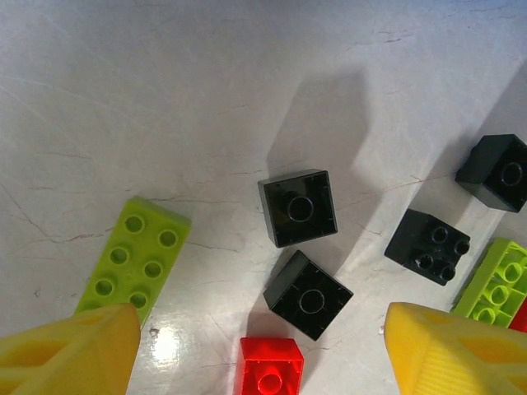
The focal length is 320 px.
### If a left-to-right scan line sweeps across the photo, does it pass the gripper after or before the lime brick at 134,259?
After

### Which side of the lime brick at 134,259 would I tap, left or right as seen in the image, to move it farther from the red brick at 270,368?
Right

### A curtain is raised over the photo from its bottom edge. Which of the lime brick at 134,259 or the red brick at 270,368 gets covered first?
The red brick

